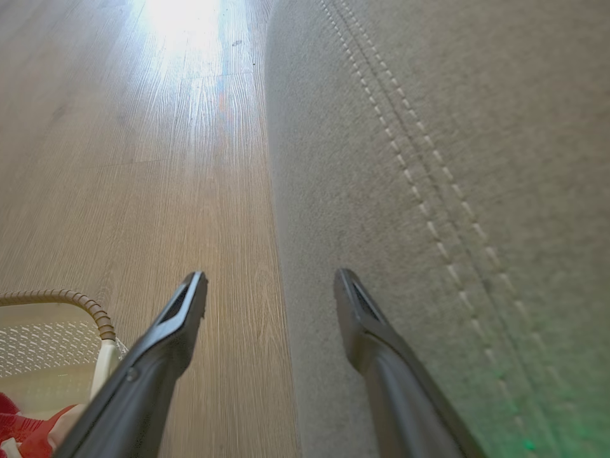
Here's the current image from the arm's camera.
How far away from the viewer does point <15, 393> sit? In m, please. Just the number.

0.313

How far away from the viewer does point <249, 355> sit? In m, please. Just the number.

0.374

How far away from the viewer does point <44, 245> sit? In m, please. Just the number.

0.461

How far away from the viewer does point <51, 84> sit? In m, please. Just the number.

0.763

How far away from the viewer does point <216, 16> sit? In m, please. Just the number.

0.973

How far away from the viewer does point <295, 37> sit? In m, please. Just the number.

0.214

